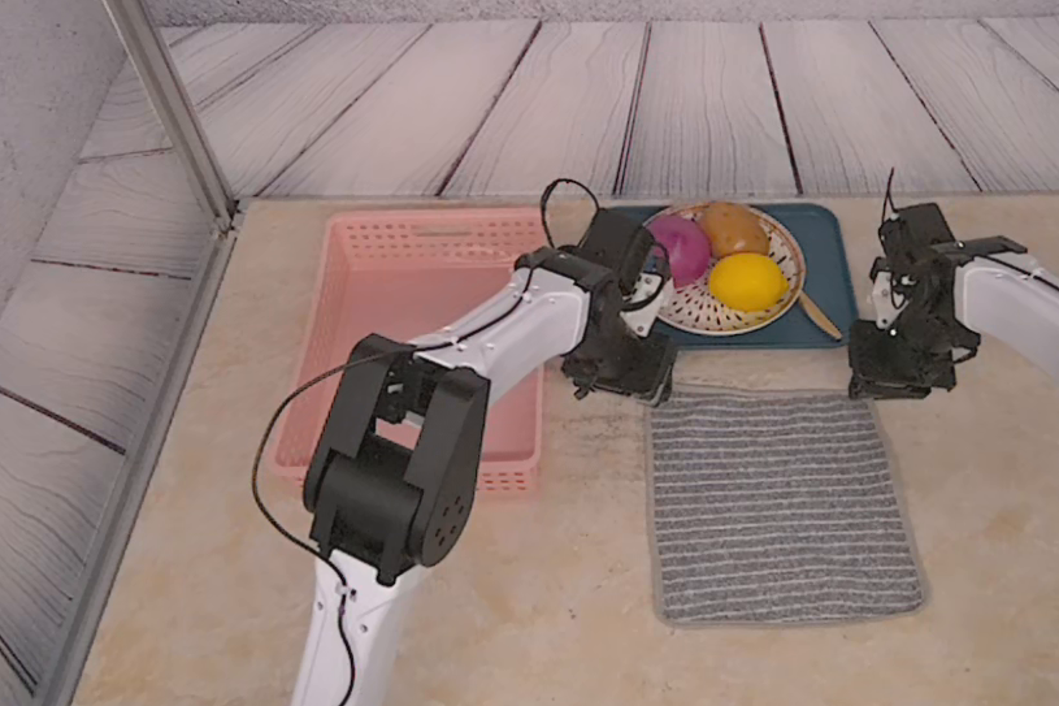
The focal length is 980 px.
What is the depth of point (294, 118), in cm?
118.0
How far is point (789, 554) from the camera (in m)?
0.93
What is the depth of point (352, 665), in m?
0.62
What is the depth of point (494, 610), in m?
0.90
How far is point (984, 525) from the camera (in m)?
0.95
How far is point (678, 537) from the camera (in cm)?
94.1
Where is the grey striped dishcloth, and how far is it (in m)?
(771, 507), 0.958 m
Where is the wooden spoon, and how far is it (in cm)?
(808, 306), 112.5 cm
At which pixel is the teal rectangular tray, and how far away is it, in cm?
(827, 234), 118.5 cm
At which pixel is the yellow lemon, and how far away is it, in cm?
(742, 281), 110.0 cm
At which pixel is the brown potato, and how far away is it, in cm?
(734, 228), 113.8 cm
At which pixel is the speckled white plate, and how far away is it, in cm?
(694, 308), 111.3 cm
